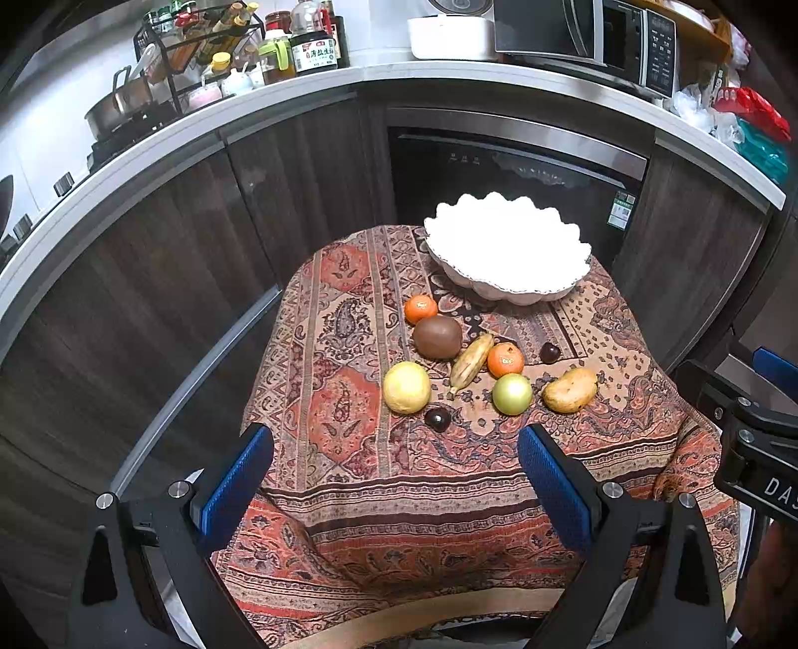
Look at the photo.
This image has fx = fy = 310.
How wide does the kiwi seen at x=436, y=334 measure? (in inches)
Roughly 2.4 inches.
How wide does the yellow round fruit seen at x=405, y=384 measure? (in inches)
Roughly 2.1 inches.
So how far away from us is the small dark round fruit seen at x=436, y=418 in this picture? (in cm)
Roughly 33.2 centimetres.
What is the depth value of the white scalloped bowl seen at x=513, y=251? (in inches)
Roughly 20.5 inches.
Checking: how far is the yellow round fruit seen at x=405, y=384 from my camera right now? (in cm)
Roughly 33.0 centimetres.
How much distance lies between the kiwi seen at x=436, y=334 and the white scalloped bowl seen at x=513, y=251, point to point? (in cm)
Roughly 27.3 centimetres.
